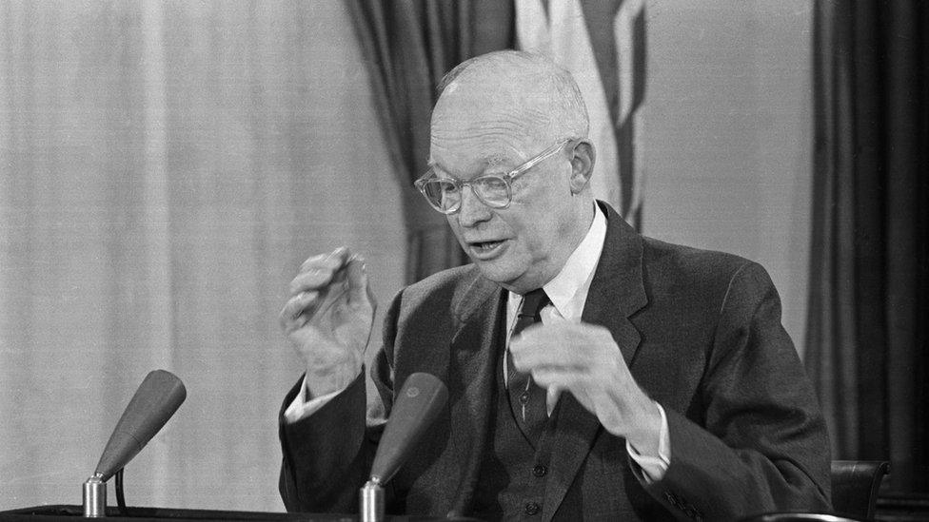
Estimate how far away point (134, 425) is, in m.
3.178
